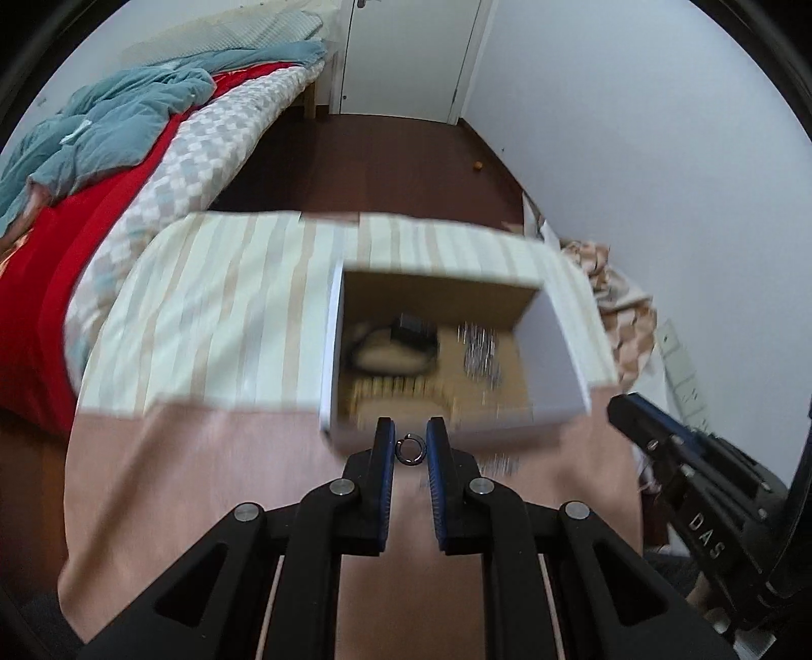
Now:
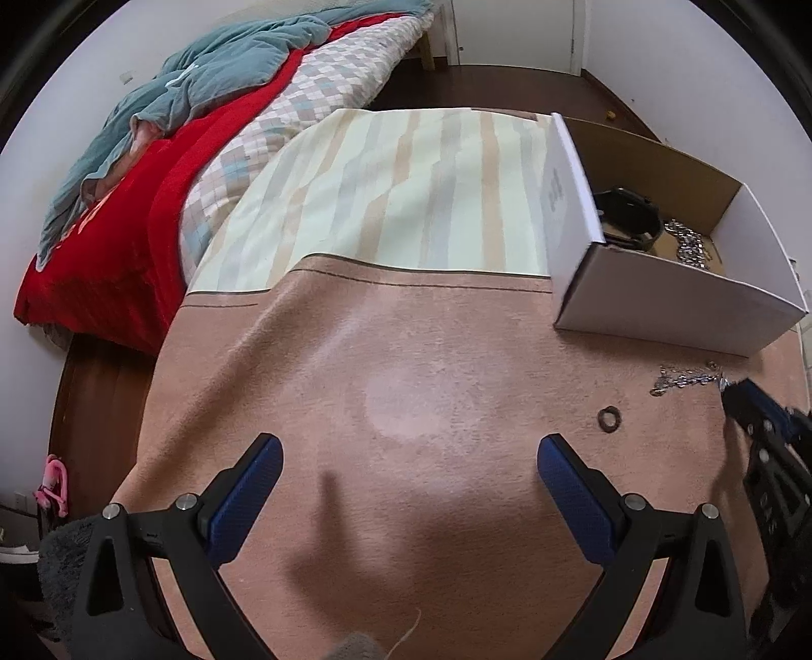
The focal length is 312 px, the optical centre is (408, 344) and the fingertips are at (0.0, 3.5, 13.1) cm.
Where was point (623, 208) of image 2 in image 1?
[405, 334]
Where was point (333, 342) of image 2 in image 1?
[184, 463]
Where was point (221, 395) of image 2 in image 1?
[120, 502]
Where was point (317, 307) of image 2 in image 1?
[170, 438]
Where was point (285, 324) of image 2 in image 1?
[151, 450]
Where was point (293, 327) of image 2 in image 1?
[156, 452]
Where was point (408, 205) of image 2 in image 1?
[226, 348]
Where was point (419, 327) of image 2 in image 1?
[237, 450]
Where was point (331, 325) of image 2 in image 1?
[181, 450]
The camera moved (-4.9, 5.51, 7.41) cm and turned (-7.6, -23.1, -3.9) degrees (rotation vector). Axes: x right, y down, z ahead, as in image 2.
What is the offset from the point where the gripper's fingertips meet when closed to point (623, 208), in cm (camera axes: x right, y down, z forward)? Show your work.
In image 1: (405, 334)
Lens distortion: too large to triangulate
Depth by eye ≈ 16.4 cm
Right of the camera ≈ 15.0 cm
Down from the camera ≈ -9.4 cm
From the fingertips = (right, down, depth) - fingertips = (15.0, -9.4, 16.4) - (0.0, 3.5, 13.1) = (15.0, -12.9, 3.3) cm
Between the fingers? no
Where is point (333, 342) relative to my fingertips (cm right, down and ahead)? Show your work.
In image 1: (184, 463)
Lens distortion: too large to triangulate
Depth by eye ≈ 17.0 cm
Right of the camera = (x - centre x) · depth / focal length = (333 - 408) · 17.0 / 312 = -4.1 cm
Down from the camera = (y - centre y) · depth / focal length = (342 - 344) · 17.0 / 312 = -0.1 cm
From the fingertips = (right, down, depth) - fingertips = (-4.1, -0.1, 17.0) - (0.0, 3.5, 13.1) = (-4.1, -3.6, 3.9) cm
Between the fingers? no
